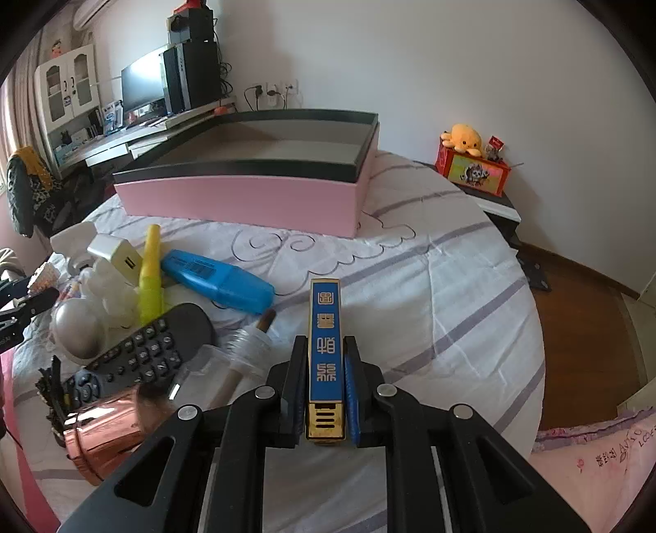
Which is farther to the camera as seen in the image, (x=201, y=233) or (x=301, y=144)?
(x=301, y=144)

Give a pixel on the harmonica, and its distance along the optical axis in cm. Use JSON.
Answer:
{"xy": [325, 348], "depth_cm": 10.1}

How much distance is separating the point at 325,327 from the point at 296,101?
1.30 m

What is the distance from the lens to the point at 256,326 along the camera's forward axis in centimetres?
13.0

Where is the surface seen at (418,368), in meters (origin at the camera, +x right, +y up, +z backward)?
(0.048, -0.044, -0.115)

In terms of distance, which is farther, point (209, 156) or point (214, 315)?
point (209, 156)

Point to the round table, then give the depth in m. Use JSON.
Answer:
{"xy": [450, 287], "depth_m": 0.151}

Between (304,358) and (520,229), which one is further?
(520,229)

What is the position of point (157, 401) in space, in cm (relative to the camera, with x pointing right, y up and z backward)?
(-8.0, -5.8, -9.3)

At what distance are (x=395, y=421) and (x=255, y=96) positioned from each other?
1435 millimetres

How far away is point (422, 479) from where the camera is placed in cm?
4.0

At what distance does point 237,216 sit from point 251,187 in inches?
1.31

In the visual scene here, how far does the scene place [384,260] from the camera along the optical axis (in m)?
0.17

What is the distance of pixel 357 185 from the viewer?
0.16 metres

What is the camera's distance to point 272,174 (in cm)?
16.5

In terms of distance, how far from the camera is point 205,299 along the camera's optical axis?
0.488 ft

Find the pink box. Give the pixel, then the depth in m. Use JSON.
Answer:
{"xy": [246, 201], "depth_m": 0.186}

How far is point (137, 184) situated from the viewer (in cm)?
19.7

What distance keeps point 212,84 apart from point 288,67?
38.6cm

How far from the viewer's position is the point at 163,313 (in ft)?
0.44
